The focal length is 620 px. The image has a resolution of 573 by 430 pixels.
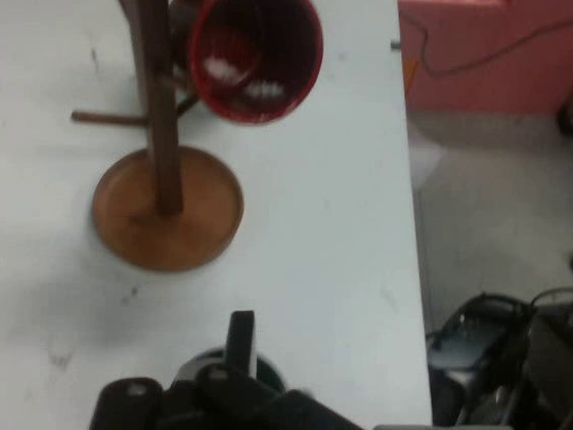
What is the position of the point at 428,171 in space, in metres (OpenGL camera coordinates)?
(0.334, 0.103, -1.461)

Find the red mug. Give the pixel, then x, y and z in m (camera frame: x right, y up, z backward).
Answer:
[255, 47], at (-0.026, 0.138, -0.512)

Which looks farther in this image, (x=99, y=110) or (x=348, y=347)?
(x=99, y=110)

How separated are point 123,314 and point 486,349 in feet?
2.205

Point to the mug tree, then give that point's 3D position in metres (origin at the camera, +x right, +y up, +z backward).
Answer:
(165, 208), at (-0.120, 0.007, -0.611)

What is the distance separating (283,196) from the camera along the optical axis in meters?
0.666

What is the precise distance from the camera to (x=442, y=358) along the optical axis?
1044mm

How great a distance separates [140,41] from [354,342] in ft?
1.059

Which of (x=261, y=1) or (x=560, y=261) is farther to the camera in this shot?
(x=560, y=261)

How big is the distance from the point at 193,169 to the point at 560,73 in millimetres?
1160

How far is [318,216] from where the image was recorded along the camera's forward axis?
2.144ft

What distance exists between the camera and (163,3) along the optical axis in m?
0.422

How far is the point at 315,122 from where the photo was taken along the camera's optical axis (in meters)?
0.735

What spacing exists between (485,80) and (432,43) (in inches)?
7.39

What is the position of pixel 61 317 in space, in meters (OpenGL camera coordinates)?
(-0.203, -0.093, -0.563)

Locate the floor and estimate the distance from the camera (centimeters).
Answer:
(505,207), 142.1 centimeters

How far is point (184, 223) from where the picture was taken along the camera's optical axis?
2.036ft

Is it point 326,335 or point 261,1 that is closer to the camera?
point 261,1

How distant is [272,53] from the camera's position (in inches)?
19.69

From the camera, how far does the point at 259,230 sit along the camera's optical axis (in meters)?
0.636
